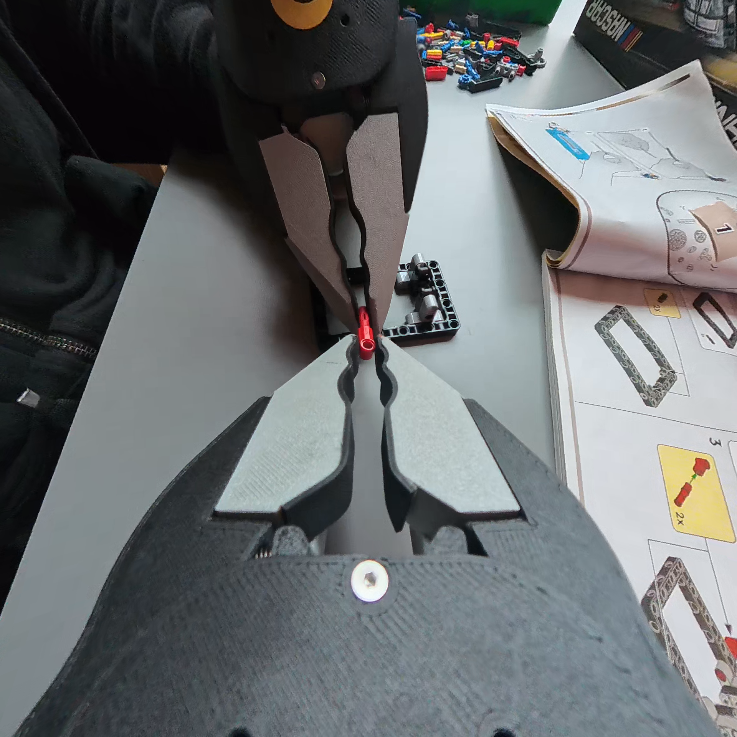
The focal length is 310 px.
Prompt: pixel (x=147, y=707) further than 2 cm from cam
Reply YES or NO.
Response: YES

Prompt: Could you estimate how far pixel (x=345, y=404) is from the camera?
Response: It's about 9.5 cm away.

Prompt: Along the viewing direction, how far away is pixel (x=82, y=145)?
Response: It's 20.7 cm away.

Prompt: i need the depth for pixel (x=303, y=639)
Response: The depth is 4.4 cm.

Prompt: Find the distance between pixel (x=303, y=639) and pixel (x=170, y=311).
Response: They're about 19.9 cm apart.

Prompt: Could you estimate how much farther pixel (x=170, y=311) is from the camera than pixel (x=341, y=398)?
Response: Around 9.6 cm, I think.

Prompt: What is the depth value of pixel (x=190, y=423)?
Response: I'd say 16.2 cm.

